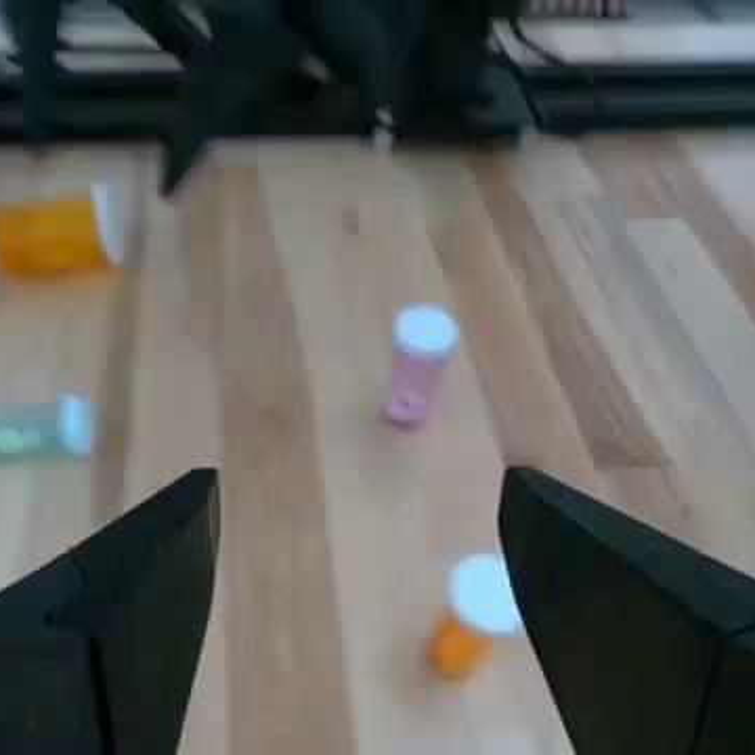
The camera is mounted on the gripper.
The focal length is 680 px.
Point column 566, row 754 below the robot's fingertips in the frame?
Yes.

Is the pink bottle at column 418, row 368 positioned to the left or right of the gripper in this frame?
From what I can see, right.

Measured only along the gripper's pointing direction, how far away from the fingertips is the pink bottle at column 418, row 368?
Around 185 millimeters to go.

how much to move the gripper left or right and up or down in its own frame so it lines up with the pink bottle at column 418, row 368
Move the gripper 41 millimeters right and 44 millimeters down.

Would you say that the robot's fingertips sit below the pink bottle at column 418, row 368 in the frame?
Yes.

